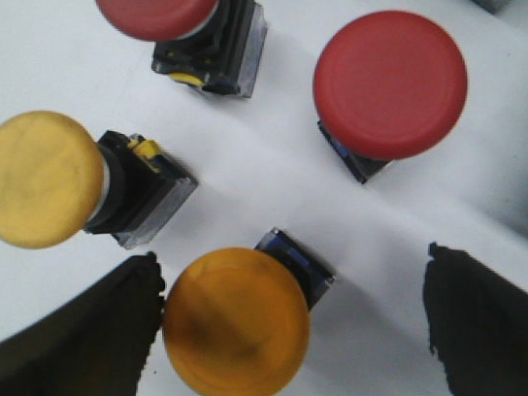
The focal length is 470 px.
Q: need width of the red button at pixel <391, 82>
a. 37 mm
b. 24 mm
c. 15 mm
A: a.
